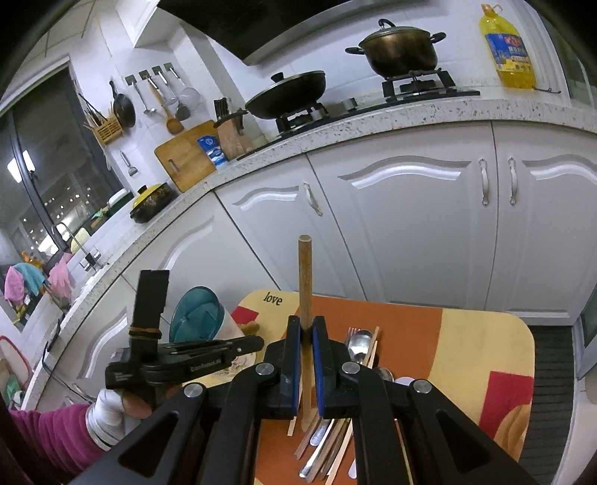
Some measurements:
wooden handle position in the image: [305, 276]
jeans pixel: No jeans in this image
